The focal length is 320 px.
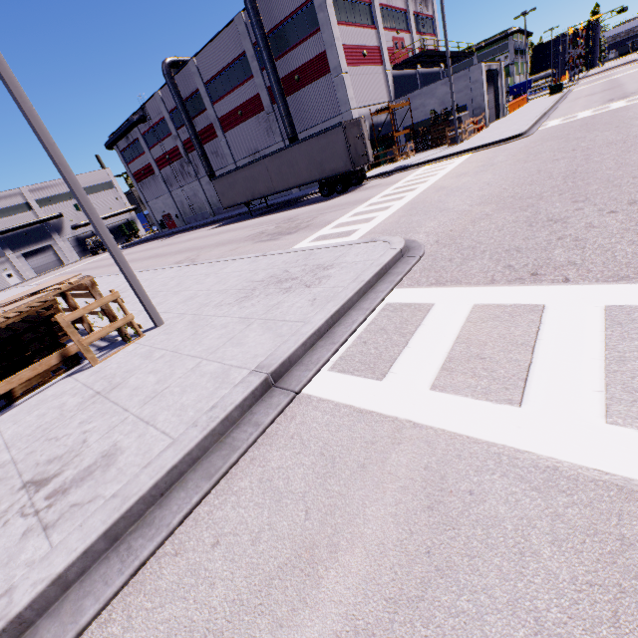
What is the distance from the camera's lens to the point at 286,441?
3.41 meters

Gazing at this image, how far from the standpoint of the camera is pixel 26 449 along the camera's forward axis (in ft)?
14.6

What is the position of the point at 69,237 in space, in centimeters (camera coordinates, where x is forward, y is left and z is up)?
(6519, 5103, 1660)

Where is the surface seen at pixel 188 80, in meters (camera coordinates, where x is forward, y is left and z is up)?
(34.16, 13.93, 25.56)

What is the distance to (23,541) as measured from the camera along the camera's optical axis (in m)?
2.98

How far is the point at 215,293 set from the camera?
8.50 m

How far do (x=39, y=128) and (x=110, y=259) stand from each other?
126 ft

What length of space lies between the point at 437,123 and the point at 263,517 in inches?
1387

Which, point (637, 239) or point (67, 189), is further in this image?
point (67, 189)

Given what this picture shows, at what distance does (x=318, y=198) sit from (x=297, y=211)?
375 centimetres

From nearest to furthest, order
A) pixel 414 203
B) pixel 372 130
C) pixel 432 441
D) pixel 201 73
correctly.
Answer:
pixel 432 441
pixel 414 203
pixel 372 130
pixel 201 73

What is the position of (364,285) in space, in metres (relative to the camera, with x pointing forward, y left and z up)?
(5.84, -0.83, 0.61)

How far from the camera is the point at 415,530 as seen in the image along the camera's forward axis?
2.26 metres

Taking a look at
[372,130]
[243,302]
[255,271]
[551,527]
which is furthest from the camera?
[372,130]

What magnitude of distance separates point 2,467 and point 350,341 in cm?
499

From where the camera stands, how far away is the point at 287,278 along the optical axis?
25.0ft

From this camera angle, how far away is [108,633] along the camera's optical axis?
2.31m

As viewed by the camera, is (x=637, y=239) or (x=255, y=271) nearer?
(x=637, y=239)

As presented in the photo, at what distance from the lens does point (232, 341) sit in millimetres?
5445

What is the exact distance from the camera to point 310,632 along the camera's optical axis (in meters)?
1.96

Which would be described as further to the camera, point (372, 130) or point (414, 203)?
point (372, 130)

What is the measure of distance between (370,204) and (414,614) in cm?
1448

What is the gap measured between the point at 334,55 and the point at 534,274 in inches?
1107
